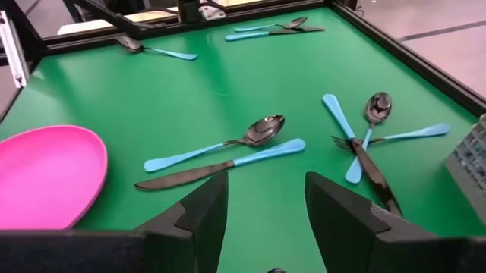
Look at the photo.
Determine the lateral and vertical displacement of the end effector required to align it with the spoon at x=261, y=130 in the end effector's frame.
0.5 in right / 2.2 in down.
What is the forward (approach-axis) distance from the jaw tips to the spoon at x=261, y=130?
8.9 in.
